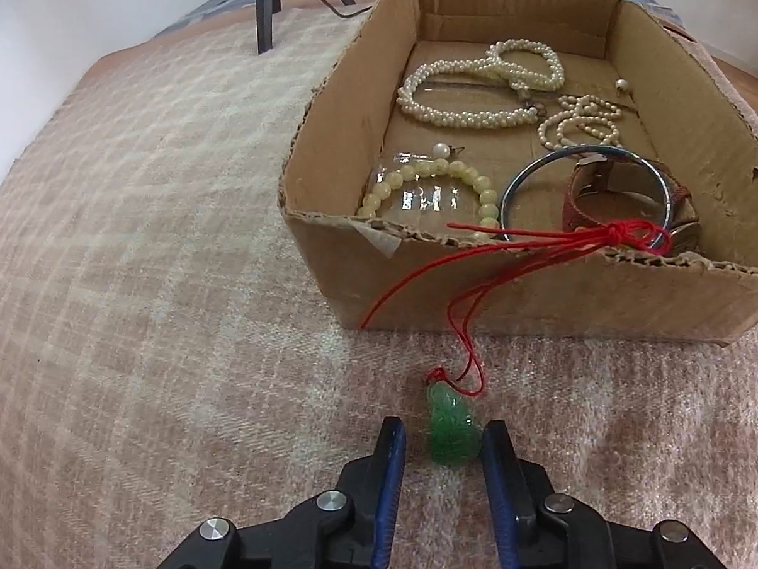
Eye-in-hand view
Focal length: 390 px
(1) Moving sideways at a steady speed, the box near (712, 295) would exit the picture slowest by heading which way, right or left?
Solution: Left.
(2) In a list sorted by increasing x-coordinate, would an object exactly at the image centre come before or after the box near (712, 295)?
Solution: Before.
